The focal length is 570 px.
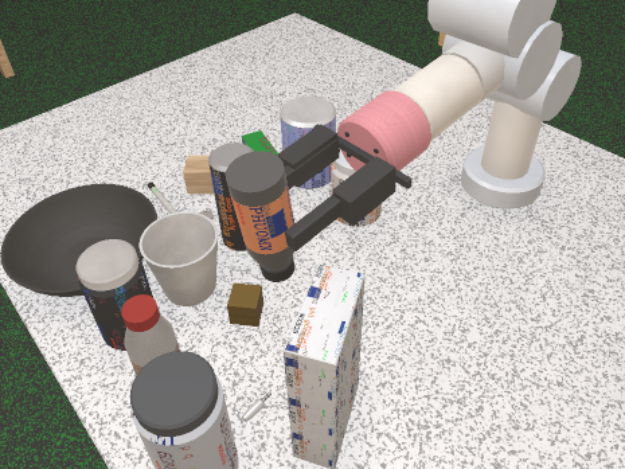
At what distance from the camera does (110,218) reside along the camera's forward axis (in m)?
0.736

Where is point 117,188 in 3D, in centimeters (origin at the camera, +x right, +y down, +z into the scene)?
(-25.4, -5.9, 72.8)

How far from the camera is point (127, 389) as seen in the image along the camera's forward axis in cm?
57.9

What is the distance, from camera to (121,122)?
0.926 meters

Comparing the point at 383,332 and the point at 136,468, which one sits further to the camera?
the point at 383,332

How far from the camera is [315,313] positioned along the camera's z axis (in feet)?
1.423

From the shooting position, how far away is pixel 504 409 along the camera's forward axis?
56.1cm

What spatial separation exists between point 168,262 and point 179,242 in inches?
1.08

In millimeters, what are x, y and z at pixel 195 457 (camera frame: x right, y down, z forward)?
(-88, 167, 435)

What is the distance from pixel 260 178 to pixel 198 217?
0.254 metres

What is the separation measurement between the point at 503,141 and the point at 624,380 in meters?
0.295

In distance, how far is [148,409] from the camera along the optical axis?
0.413 metres

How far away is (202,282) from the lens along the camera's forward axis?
0.627 meters

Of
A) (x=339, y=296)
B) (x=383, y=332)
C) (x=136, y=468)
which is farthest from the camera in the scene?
(x=383, y=332)

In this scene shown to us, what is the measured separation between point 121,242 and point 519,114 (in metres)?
0.473

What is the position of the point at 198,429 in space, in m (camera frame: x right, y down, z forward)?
(-0.083, 0.141, 0.420)

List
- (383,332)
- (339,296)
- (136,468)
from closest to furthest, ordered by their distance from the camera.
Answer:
(339,296) → (136,468) → (383,332)

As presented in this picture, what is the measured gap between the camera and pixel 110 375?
59.0cm

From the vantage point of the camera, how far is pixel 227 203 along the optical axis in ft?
2.140

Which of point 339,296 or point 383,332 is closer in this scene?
point 339,296

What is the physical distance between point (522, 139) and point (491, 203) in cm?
9.4

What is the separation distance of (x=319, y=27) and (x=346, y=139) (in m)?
0.737
